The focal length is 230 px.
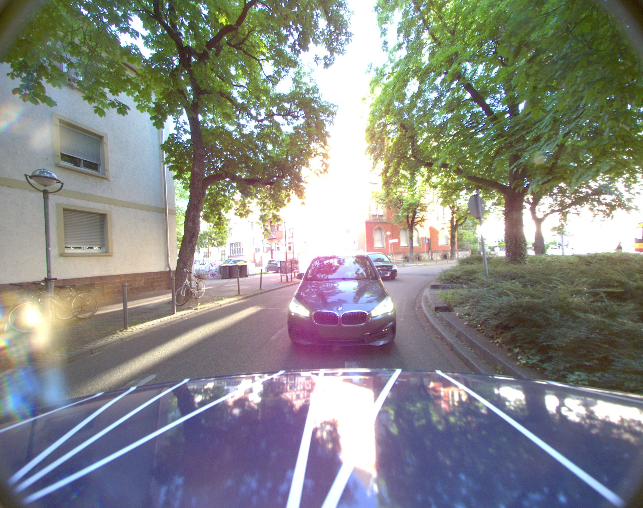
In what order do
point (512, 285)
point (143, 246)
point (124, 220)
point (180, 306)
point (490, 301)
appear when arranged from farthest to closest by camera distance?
point (143, 246)
point (124, 220)
point (180, 306)
point (512, 285)
point (490, 301)

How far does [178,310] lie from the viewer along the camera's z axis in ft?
23.5

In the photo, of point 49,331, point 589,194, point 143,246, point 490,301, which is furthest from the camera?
point 589,194

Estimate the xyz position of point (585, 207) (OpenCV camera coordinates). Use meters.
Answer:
(15.22, -2.81, 13.09)

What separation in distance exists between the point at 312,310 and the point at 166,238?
34.9 feet

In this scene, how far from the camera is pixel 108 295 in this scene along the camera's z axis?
8.72m

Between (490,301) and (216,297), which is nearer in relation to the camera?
(490,301)

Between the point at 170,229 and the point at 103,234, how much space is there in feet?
8.77

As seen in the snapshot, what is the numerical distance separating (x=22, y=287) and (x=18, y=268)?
56 cm

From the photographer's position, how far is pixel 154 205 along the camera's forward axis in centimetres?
1058

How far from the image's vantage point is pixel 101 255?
28.9 ft

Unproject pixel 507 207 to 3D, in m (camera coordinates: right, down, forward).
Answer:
(8.30, -2.20, 10.15)

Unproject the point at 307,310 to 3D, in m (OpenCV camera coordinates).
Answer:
(-0.23, 0.84, 3.56)

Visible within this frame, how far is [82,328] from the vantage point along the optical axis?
576 cm

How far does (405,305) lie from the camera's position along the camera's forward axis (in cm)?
694

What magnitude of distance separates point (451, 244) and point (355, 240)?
13.1 metres

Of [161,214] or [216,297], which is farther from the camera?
[161,214]

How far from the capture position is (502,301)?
3326 mm

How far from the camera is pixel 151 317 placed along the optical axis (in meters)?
6.60

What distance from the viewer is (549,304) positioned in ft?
9.83

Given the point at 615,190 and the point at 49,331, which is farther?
the point at 615,190

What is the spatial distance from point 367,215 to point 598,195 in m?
17.4

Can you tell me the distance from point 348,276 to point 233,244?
1784 inches
